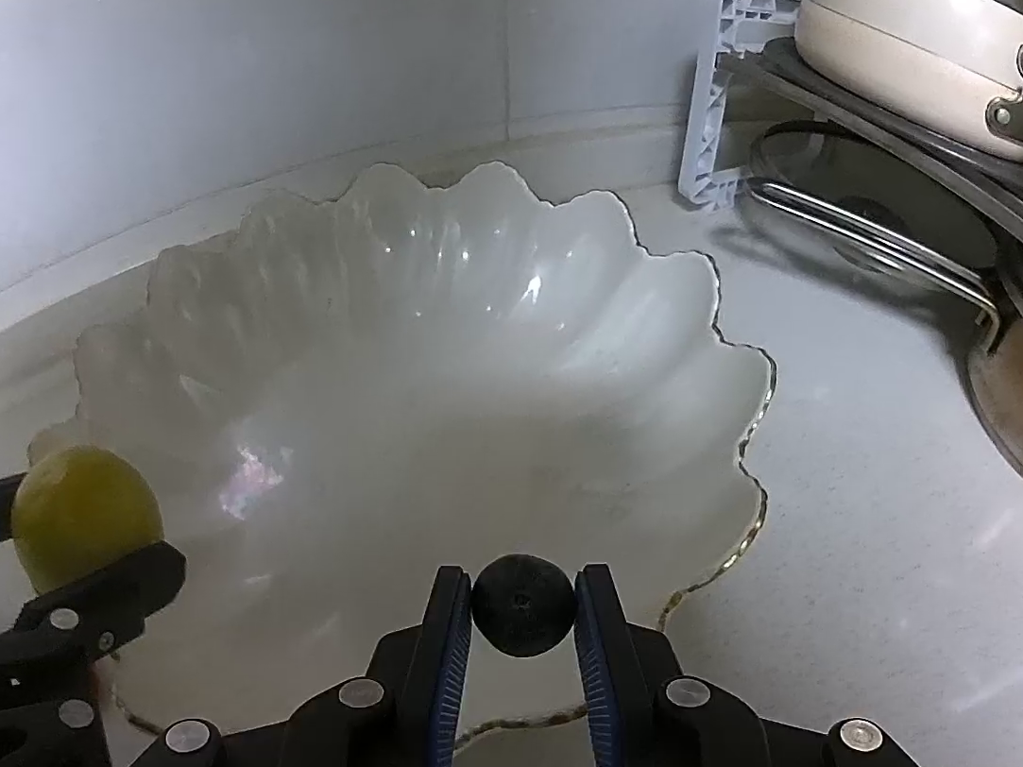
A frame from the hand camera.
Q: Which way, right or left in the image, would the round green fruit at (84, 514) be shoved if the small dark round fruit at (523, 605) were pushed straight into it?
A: left
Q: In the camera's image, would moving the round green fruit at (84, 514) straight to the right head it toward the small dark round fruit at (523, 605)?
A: yes
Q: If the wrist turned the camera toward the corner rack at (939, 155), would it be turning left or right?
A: right
